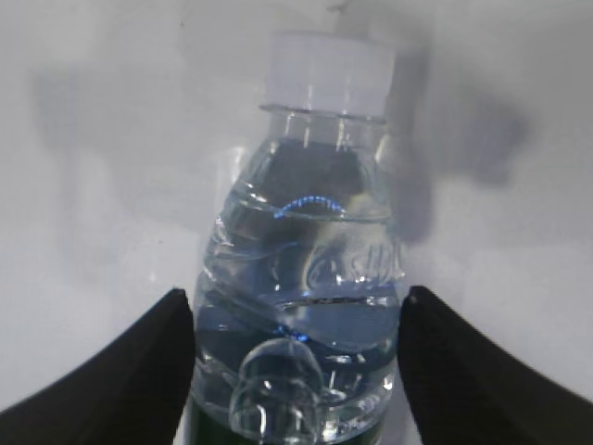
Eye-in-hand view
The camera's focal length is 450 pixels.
In the plane perpendicular to the gripper's axis, the tool must move to align with the white cap located at (330, 73) by 1.3 cm right and 5.1 cm up.
In the plane perpendicular to the gripper's axis, the tool must move to align with the bottle located at (297, 303) by 0.1 cm right and 0.0 cm down.
Looking down the gripper's axis, the fingertips are behind the white cap located at (330, 73) by 4.8 cm.
The bottle located at (297, 303) sits 12.0 cm from the camera.
